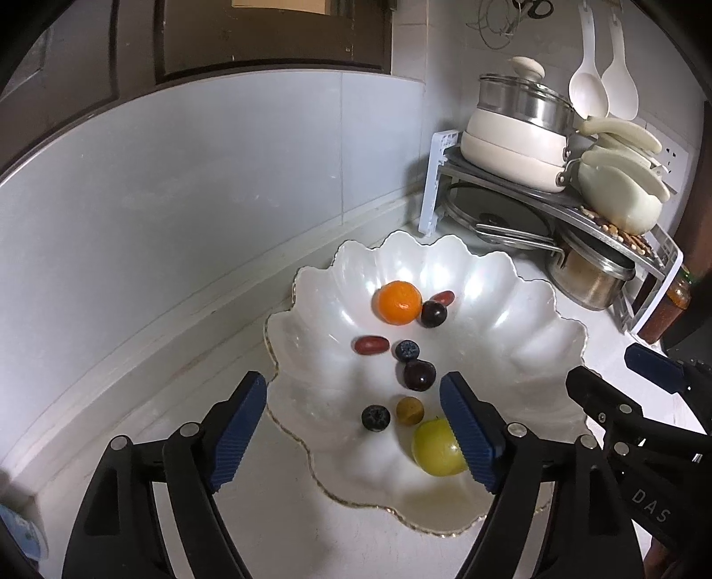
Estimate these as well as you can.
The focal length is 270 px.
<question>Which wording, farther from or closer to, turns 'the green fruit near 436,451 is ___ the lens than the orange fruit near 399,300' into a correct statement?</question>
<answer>closer to</answer>
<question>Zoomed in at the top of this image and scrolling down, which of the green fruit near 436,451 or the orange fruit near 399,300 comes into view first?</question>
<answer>the orange fruit</answer>
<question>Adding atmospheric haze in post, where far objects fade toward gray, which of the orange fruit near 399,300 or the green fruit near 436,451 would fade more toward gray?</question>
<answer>the orange fruit</answer>
